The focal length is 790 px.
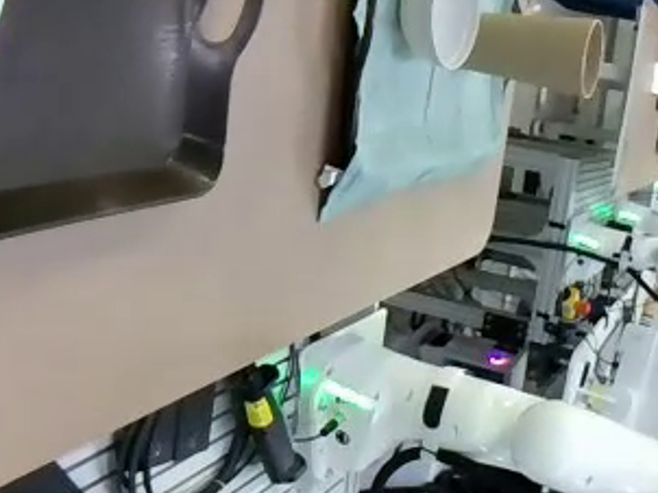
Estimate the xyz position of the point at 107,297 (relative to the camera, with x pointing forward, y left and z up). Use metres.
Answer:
(0.536, 0.154, -0.034)

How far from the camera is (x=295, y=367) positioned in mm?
981

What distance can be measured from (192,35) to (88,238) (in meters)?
0.156

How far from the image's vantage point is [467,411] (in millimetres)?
981

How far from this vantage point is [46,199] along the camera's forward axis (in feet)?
1.467

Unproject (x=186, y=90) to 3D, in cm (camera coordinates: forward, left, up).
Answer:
(54.5, 10.1, 11.0)

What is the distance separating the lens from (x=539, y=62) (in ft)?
2.533

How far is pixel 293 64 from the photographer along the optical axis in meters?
0.667

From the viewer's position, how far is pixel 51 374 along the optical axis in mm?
504

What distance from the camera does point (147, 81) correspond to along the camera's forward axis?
51.6 cm

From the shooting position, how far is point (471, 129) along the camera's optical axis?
0.928m

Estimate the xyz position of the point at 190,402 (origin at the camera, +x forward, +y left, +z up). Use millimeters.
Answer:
(793, 144, -157)

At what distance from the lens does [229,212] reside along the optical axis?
2.092ft

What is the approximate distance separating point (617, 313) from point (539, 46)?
181.4 centimetres

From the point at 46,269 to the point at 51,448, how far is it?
0.125 metres

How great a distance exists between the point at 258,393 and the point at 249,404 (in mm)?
17

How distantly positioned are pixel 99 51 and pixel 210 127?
0.350 ft

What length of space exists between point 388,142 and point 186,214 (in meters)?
0.255
